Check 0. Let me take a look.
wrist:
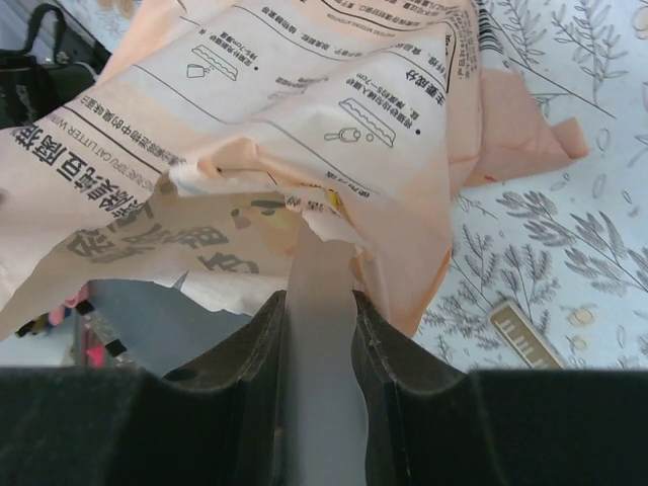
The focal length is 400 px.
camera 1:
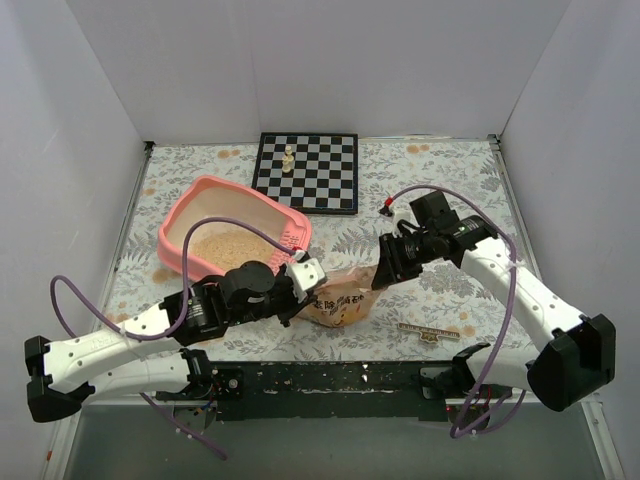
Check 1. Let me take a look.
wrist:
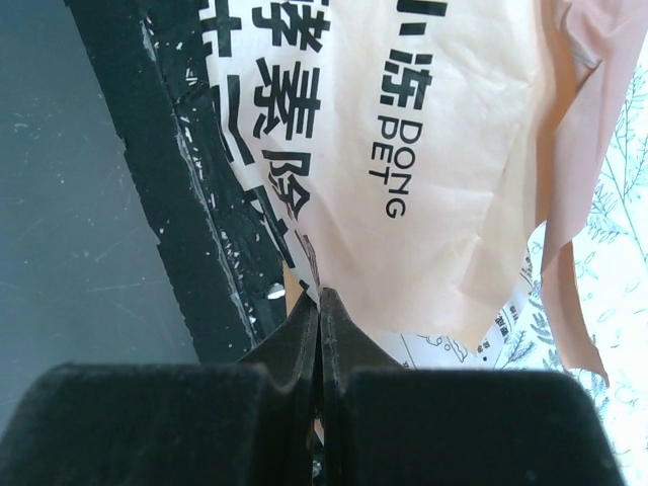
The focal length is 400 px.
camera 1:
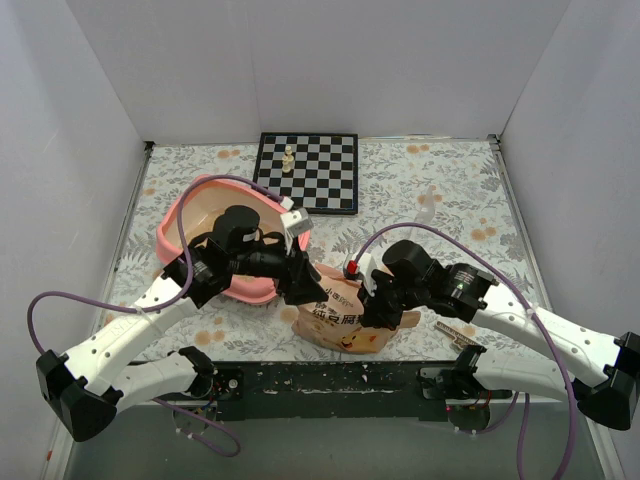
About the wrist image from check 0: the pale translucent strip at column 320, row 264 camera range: 13.6 centimetres.
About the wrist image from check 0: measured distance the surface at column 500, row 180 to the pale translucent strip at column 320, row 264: 15.3 centimetres.
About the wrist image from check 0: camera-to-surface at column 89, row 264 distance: 17.7 centimetres.
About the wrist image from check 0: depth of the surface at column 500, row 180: 23.5 centimetres.
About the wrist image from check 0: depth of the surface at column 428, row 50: 15.6 centimetres.
